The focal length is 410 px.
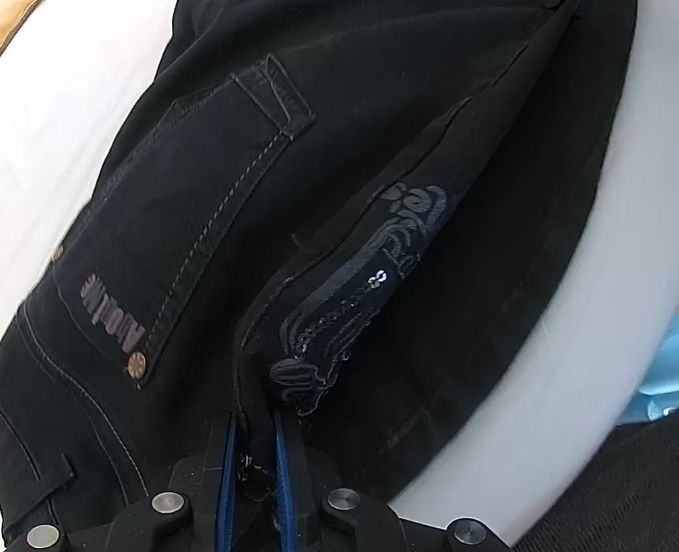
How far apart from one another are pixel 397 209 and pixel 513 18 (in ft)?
0.455

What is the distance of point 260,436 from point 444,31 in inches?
7.44

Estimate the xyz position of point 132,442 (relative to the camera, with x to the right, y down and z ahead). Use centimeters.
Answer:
(-9.4, 7.7, 16.1)

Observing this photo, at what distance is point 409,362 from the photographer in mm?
147

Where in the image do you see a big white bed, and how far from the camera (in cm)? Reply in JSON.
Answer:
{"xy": [14, 169], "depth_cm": 35.8}

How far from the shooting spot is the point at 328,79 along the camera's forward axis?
0.168 m

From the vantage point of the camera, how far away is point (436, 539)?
0.231 feet

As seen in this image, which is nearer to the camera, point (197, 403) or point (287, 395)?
point (287, 395)

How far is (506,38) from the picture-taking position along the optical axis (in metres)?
0.165

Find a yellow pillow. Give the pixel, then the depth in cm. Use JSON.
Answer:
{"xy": [1, 30], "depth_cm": 65.0}

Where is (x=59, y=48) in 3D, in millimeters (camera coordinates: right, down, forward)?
(-382, -353, 428)

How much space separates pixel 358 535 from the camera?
65 mm

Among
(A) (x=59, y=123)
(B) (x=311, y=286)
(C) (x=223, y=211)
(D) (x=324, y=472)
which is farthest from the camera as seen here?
(A) (x=59, y=123)

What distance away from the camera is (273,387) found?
0.122 meters

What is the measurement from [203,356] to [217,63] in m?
0.157

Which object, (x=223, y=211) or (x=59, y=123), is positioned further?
(x=59, y=123)

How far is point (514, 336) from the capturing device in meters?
0.141

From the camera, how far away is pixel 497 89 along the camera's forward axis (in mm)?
147

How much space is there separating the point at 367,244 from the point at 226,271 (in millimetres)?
64
